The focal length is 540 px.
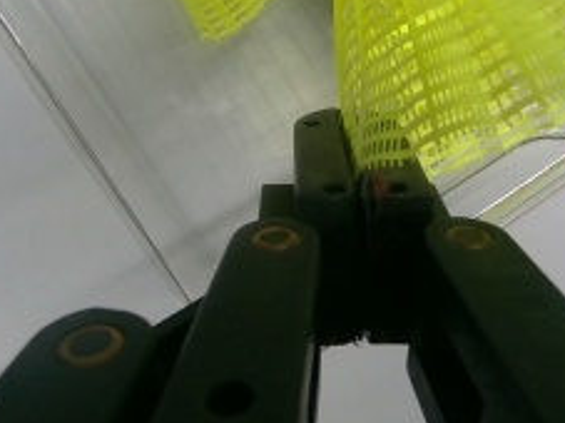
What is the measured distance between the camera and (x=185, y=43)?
0.627ft

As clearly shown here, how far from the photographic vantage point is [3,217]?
7.53 inches

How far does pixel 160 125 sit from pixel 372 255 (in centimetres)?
12.7

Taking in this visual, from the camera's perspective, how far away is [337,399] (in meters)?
0.224

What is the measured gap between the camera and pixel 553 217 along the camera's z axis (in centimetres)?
22.8

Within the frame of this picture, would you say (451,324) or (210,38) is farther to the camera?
(210,38)

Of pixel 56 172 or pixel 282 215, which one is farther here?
pixel 56 172

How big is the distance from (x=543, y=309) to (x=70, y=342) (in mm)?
56

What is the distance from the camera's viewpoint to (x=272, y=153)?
203 millimetres

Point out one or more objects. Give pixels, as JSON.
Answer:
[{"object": "yellow shuttlecock", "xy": [484, 41]}]

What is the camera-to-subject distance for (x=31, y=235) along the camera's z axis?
0.636 feet

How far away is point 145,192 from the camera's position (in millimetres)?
198

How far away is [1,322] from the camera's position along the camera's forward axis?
197 millimetres

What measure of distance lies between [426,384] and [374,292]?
0.016 m

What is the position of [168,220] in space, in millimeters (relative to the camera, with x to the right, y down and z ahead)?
(-41, 3, 201)

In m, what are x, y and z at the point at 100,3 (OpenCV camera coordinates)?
(-0.062, -0.071, 0.184)

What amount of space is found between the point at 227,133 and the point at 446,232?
0.424 ft

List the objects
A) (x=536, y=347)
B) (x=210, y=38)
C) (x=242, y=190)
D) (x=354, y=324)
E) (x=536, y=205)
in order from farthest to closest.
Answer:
(x=536, y=205) > (x=242, y=190) > (x=210, y=38) > (x=354, y=324) > (x=536, y=347)
